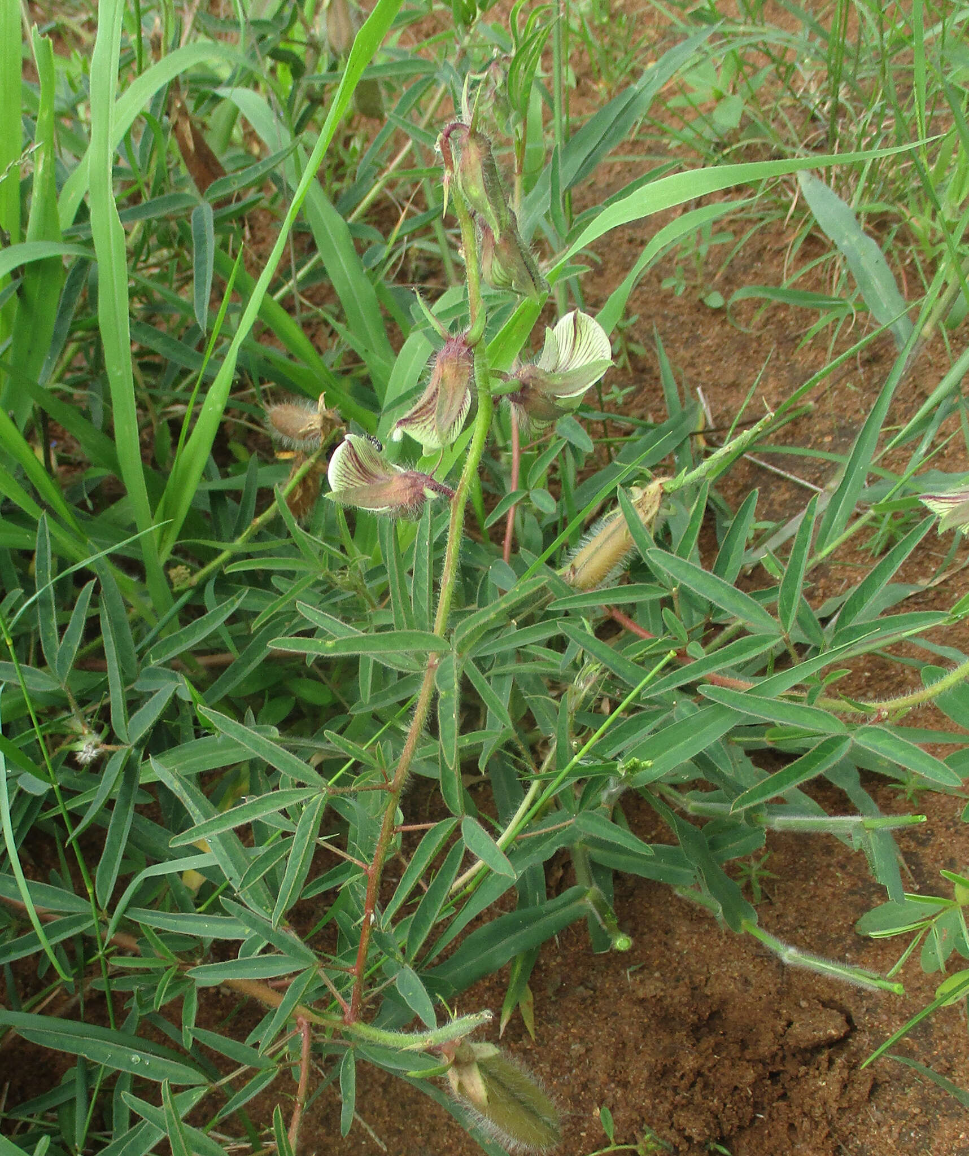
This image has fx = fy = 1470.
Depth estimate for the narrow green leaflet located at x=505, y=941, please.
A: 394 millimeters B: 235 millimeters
A
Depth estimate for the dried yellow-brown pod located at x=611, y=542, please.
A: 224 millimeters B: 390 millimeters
B
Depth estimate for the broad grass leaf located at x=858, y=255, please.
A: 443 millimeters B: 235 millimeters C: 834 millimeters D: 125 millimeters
A
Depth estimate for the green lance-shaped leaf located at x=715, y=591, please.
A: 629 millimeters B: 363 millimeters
B
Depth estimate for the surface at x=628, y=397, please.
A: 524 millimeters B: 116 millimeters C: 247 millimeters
A
